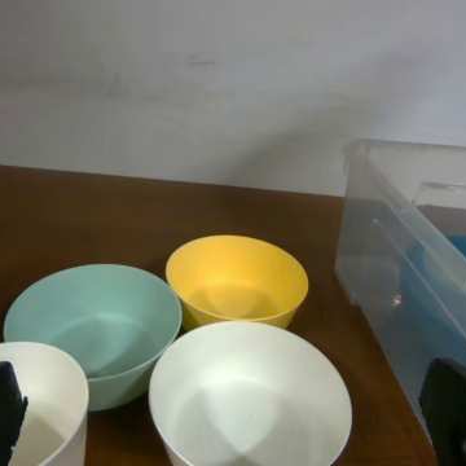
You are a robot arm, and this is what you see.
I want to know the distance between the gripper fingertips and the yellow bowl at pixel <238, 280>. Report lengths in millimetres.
Close to 315mm.

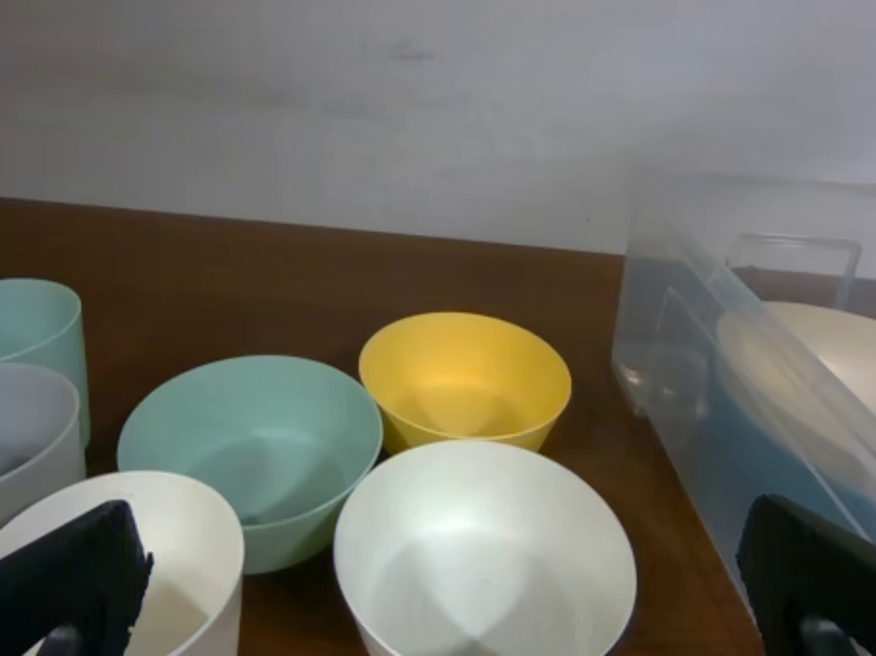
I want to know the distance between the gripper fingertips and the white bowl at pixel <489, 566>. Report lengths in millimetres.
Close to 210mm.

